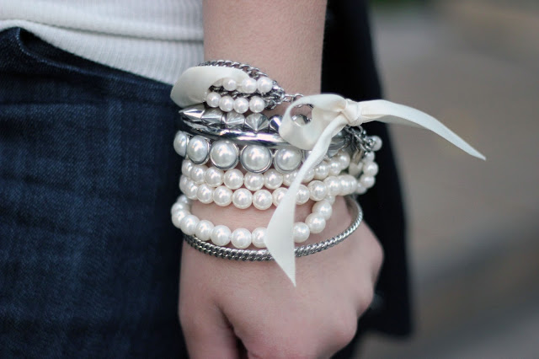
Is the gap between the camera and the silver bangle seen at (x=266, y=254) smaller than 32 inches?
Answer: yes
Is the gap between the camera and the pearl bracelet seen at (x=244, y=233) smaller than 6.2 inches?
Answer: no
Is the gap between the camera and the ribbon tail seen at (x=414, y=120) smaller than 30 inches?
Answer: yes
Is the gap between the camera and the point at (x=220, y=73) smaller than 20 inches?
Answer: yes
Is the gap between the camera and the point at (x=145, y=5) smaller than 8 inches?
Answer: no
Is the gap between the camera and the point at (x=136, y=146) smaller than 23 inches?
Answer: yes
